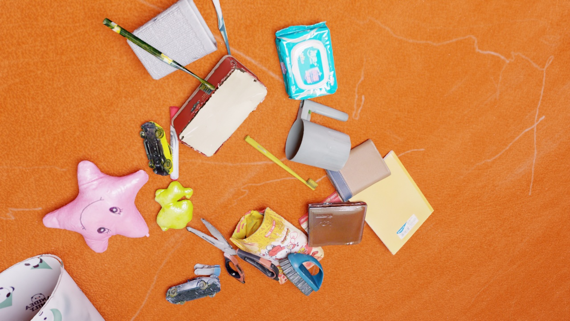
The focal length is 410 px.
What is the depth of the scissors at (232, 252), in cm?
85.5
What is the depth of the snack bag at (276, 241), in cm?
88.7
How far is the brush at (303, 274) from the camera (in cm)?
87.8
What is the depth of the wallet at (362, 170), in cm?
84.3
